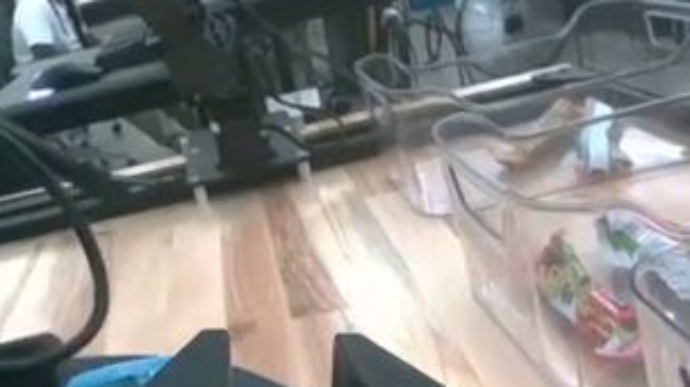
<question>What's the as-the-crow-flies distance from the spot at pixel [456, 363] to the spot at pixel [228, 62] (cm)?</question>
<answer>Best guess: 38.8 cm.</answer>
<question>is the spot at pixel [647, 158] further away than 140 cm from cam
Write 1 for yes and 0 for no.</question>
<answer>0</answer>
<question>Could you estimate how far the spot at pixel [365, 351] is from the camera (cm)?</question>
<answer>9.8 cm from the camera.</answer>
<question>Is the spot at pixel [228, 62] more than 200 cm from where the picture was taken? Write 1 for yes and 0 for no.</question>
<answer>0</answer>
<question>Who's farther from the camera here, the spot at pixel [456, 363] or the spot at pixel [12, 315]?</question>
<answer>The spot at pixel [12, 315] lies farther out.</answer>
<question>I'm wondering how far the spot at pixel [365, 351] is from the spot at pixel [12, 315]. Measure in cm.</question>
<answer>Approximately 54.3 cm.</answer>
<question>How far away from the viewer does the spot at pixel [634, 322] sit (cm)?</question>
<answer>37.8 cm, roughly.</answer>
